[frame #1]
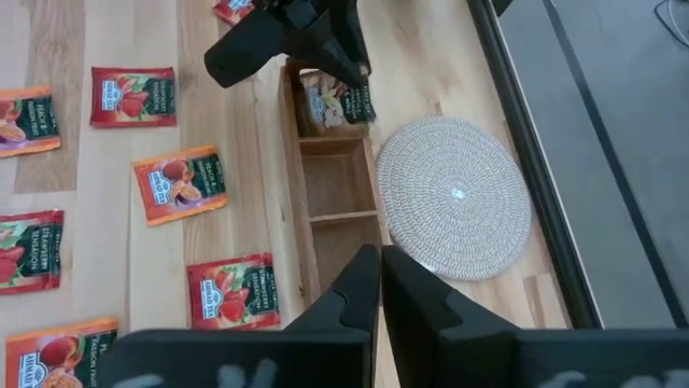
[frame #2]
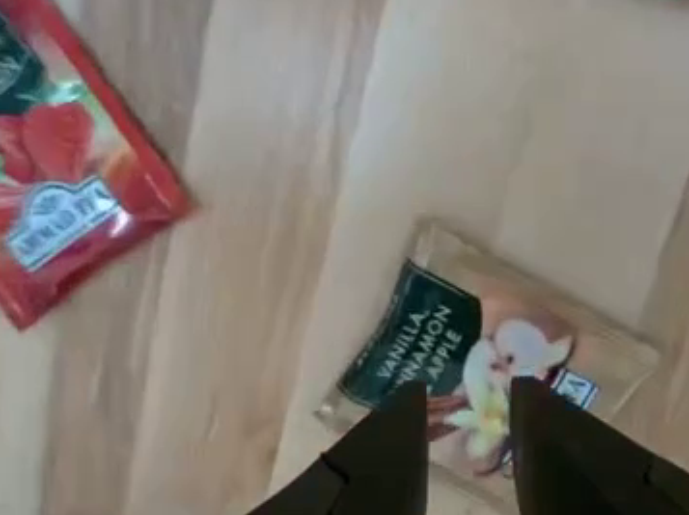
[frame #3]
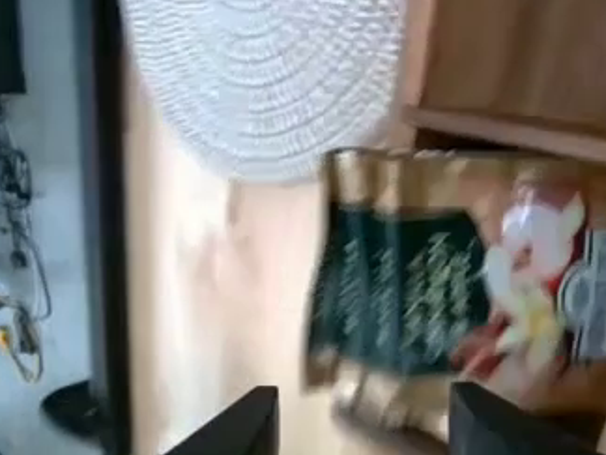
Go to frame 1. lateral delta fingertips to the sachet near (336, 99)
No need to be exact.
19 mm to the left.
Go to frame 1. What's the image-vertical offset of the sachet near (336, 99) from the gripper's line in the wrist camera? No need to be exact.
25 mm up.
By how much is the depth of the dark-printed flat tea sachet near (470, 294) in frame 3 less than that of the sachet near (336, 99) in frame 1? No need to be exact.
191 mm.
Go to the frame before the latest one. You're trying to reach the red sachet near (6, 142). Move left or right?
Left.
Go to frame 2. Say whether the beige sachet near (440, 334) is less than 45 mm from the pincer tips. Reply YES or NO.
NO.
